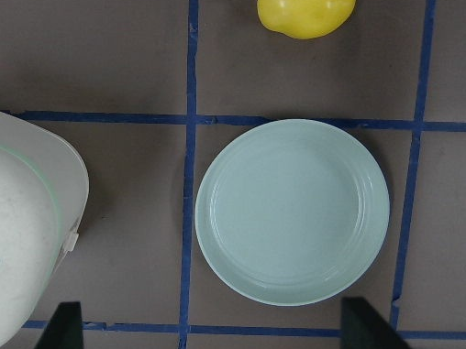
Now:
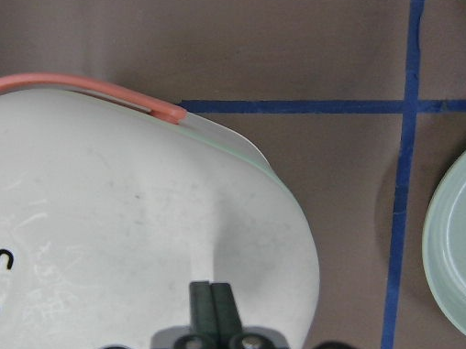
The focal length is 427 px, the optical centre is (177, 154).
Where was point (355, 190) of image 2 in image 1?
[155, 180]
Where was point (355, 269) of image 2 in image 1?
[158, 240]
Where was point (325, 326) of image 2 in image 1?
[138, 286]
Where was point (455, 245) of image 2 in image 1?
[223, 220]
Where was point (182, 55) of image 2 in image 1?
[24, 76]
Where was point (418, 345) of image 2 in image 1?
[207, 298]
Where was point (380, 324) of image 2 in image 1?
[178, 283]
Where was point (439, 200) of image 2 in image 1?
[207, 187]
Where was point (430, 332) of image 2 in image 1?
[214, 288]
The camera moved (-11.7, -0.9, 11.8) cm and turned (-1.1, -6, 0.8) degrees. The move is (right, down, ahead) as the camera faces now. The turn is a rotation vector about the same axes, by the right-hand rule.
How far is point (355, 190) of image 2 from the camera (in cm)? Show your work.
Match in image 1: (155, 180)
Lens distortion: small
Corrected for the turn = (155, 180) rotated by (1.1, 6, -0.8) degrees = (200, 172)
Shift in x = 200 - 355 = -155 px
Pixels from centre = 200 - 177 = 23 px
Depth = (focal length × move right - pixels from centre × move ahead) / shift = (427 × (-11.7) - 23 × 11.8) / (-155) = (-4995.9 - 271.4) / (-155) = -5267.3 / (-155) = 34.0 cm
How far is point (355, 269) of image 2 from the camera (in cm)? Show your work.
Match in image 1: (158, 240)
Lens distortion: small
Corrected for the turn = (158, 240) rotated by (1.1, 6, -0.8) degrees = (204, 232)
Shift in x = 204 - 355 = -151 px
Pixels from centre = 204 - 177 = 27 px
Depth = (focal length × move right - pixels from centre × move ahead) / shift = (427 × (-11.7) - 27 × 11.8) / (-151) = (-4995.9 - 318.6) / (-151) = -5314.5 / (-151) = 35.2 cm
